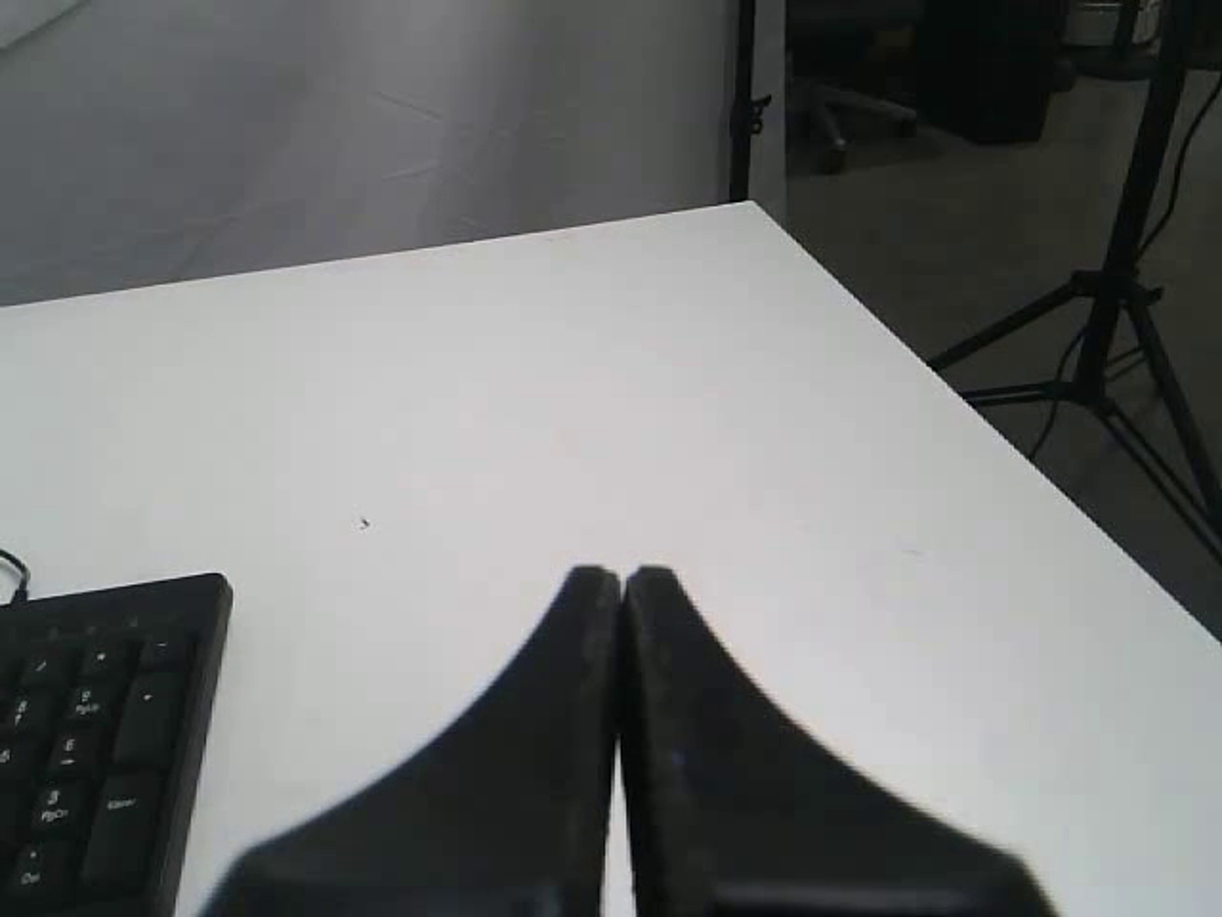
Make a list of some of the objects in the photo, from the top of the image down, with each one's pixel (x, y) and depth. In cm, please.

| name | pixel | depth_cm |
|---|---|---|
| black tripod stand | [747, 111] | 113.5 |
| black tripod stand | [1112, 291] | 132.4 |
| black keyboard | [105, 696] | 32.2 |

